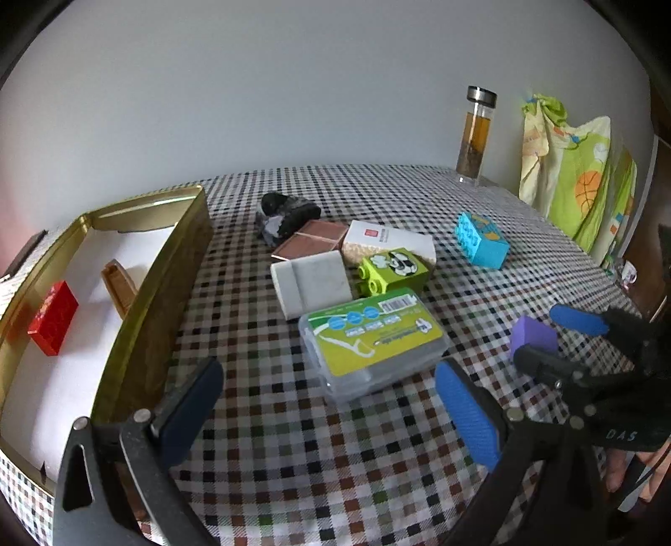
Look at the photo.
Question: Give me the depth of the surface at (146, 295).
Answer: Approximately 11.7 cm.

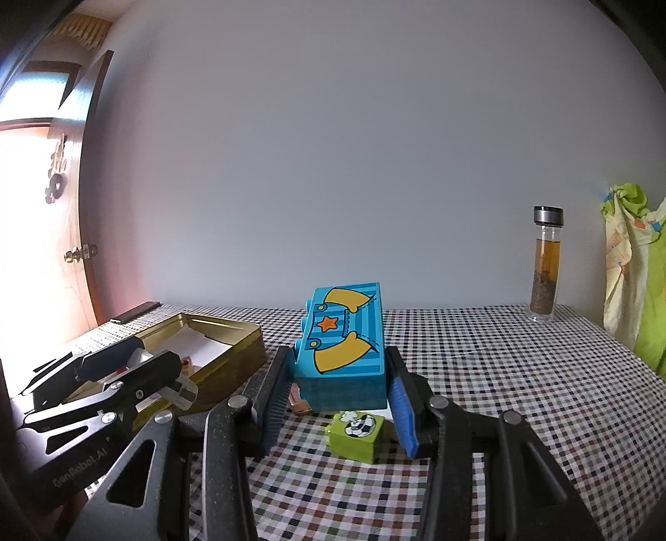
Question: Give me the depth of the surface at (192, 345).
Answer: Approximately 36.0 cm.

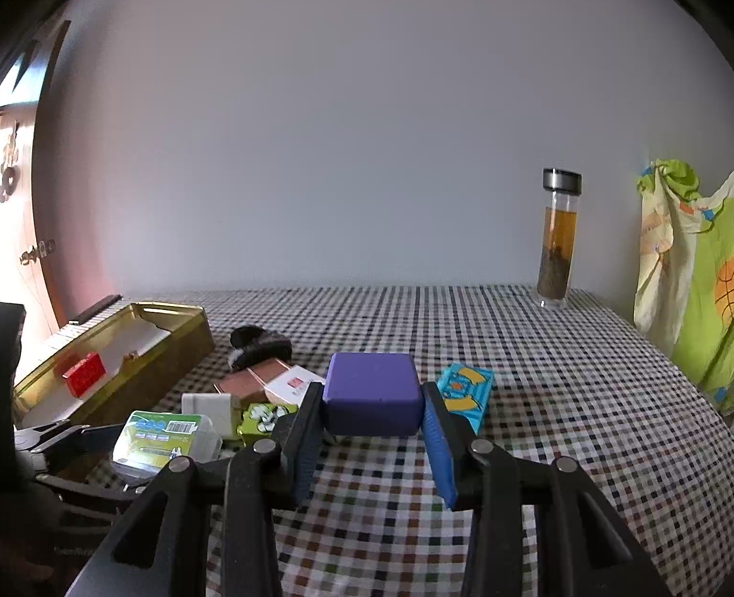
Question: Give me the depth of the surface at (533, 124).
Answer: Approximately 36.7 cm.

